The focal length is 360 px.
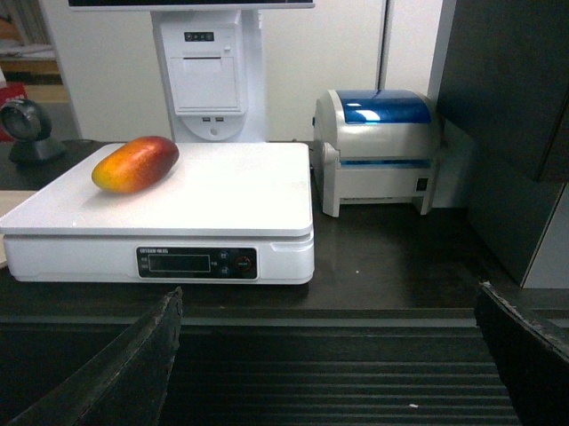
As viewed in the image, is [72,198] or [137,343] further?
[72,198]

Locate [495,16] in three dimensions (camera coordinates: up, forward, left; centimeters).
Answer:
(20.9, 36.5, -20.8)

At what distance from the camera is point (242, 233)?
0.38 metres

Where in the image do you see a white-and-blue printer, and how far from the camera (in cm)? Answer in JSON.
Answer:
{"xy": [378, 145], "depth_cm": 51.3}

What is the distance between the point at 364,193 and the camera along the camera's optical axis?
55.1 cm

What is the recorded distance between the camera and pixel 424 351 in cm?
43.3

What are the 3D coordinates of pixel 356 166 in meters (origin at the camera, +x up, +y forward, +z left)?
(0.082, 0.530, -0.097)

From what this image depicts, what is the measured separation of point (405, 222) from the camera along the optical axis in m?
0.56

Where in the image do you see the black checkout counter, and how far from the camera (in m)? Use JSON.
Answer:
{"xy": [391, 266], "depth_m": 0.465}

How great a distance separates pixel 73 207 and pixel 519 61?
492 mm

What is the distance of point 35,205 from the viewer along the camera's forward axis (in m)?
0.43

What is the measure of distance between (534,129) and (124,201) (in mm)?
432

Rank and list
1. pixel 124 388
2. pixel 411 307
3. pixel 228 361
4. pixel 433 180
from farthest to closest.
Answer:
pixel 433 180
pixel 228 361
pixel 411 307
pixel 124 388

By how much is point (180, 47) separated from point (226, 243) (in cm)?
38.0

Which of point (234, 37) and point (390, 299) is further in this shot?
point (234, 37)

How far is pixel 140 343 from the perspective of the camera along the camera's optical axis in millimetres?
80

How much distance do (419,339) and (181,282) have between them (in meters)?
0.28

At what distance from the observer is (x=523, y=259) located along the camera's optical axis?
41.9cm

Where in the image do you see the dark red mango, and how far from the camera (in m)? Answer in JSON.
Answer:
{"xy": [134, 164], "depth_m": 0.429}

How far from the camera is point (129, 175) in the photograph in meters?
0.42
